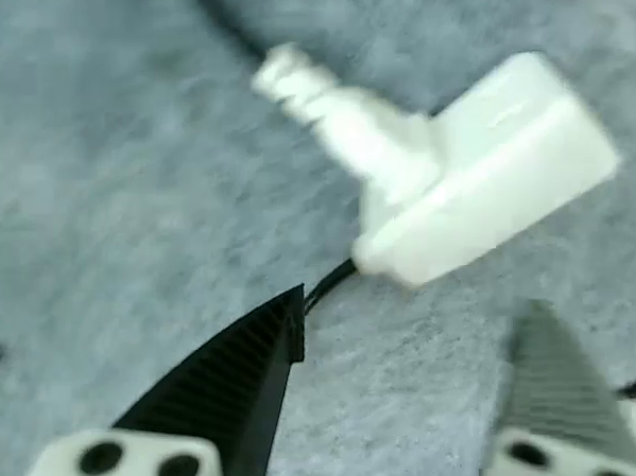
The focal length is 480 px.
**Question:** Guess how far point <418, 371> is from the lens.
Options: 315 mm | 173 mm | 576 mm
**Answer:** 173 mm

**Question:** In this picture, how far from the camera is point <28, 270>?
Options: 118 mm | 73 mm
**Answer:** 118 mm

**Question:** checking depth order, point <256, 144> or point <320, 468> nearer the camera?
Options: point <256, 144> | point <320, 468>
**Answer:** point <256, 144>

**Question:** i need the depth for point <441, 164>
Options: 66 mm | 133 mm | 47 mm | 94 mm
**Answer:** 94 mm

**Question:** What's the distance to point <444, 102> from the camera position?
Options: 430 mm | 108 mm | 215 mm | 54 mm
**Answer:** 108 mm

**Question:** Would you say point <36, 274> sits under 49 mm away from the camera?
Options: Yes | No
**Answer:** No

